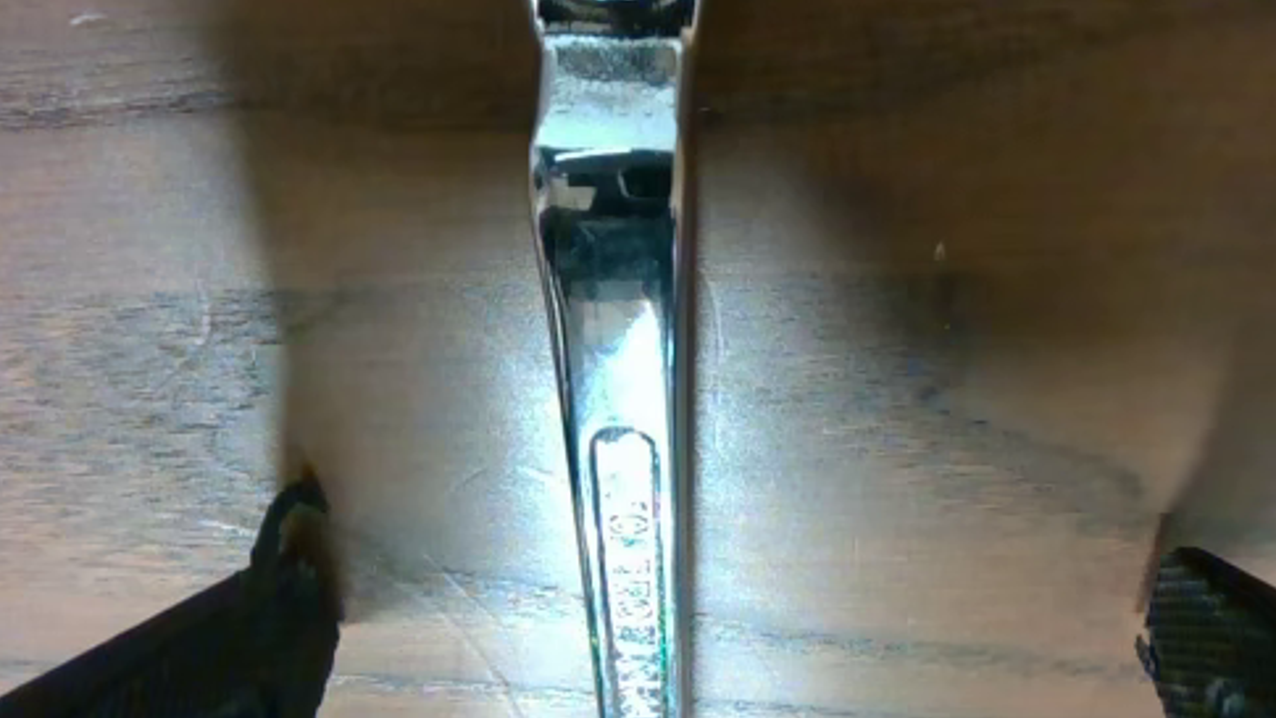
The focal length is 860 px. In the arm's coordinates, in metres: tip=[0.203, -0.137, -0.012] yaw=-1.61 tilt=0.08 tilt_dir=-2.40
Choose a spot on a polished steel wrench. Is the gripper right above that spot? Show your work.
Polished steel wrench: at (614, 14)
Where the gripper would land: (728, 594)
Gap right in the image ≈ -0.009 m
Gap up in the image ≈ 0.066 m
Image right, in the arm's axes = (cos(yaw), sin(yaw)) = (cos(-1.61), sin(-1.61)) = (-0.039, -0.999)
Image up, in the arm's axes = (-sin(yaw), cos(yaw)) = (0.999, -0.039)
Move = gap right × image right + gap up × image up = -0.009 × (-0.039, -0.999) + 0.066 × (0.999, -0.039) = (0.066, 0.006) m
New position = tip + move = (0.203, -0.137) + (0.066, 0.006) = (0.269, -0.131) m
Distance to move = √(0.066² + 0.006²) = 0.066 m
Lined up (within 0.02 m)? 0.066 ≥ 0.02, so no
